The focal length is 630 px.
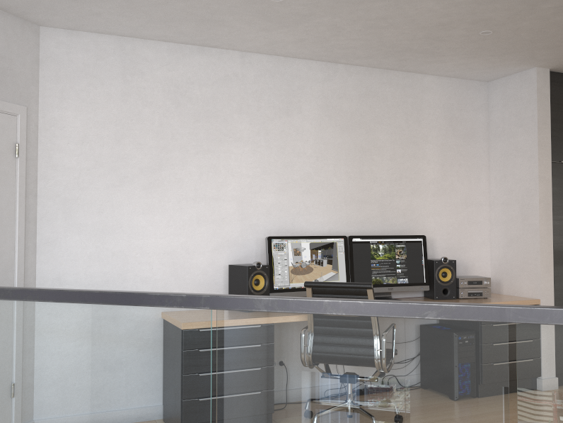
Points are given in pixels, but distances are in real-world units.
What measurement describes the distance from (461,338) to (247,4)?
262cm

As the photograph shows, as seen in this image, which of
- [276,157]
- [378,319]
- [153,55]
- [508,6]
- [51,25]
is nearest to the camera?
[378,319]

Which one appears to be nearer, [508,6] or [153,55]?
[508,6]

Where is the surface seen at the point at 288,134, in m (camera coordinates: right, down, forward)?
(0.05, -0.61, 4.95)

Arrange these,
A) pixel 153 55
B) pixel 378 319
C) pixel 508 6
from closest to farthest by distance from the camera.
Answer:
pixel 378 319, pixel 508 6, pixel 153 55

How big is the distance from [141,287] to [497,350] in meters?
3.07

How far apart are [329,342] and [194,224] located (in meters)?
2.69

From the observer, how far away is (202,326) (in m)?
2.27

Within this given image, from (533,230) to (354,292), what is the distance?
2.06m

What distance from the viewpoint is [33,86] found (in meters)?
4.21

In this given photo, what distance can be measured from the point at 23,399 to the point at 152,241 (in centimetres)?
203

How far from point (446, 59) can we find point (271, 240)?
2.03 metres

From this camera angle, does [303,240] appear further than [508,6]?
Yes

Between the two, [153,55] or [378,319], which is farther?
[153,55]

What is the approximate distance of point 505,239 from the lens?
553 cm

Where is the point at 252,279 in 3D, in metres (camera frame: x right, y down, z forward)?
(-0.21, 0.48, 4.49)

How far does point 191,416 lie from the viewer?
2278mm

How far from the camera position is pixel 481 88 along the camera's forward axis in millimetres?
5720

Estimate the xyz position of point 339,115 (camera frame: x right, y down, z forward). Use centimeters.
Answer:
(48, -79, 514)

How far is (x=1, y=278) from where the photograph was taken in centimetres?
395

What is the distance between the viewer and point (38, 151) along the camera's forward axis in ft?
13.9

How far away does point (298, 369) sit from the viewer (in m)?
2.13

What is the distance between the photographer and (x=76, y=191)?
4.33m
